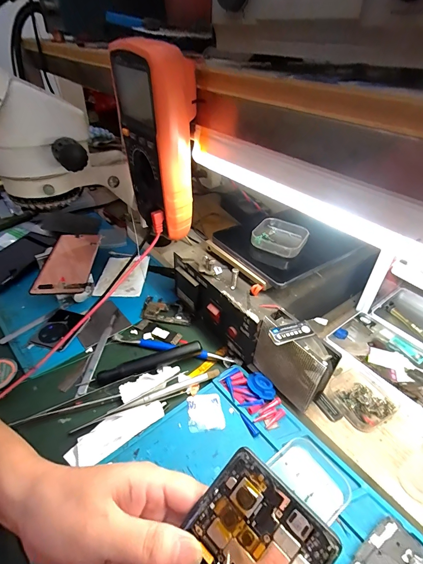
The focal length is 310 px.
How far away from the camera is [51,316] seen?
432 millimetres

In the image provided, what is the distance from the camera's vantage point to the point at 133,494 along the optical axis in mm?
194

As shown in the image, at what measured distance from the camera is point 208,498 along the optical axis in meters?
0.20

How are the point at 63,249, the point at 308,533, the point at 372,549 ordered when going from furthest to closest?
the point at 63,249 > the point at 372,549 > the point at 308,533

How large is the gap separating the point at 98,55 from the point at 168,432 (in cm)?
55.7

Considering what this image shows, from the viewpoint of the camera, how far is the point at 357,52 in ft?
0.62

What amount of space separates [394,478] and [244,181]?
318mm

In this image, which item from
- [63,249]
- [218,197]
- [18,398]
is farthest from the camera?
[218,197]

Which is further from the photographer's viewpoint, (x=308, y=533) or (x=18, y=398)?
(x=18, y=398)

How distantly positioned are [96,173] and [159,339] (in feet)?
0.79

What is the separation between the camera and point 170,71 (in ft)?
0.81

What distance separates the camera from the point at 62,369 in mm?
368

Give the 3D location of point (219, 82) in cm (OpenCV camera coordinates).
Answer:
(0.7, -17.0, 26.1)

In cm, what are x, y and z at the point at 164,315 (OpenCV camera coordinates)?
(-6.8, 4.9, 44.4)

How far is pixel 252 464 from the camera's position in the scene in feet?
0.65

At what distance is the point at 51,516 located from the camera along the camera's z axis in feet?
0.60

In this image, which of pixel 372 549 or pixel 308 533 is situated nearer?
pixel 308 533

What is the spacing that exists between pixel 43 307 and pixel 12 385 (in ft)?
0.45

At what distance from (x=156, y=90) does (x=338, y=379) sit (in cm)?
36.2

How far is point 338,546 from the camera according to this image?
172 millimetres

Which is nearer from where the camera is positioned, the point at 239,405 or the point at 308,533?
the point at 308,533

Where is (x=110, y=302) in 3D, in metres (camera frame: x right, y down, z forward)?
(-0.152, 0.031, 0.462)

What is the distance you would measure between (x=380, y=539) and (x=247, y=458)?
5.96 inches
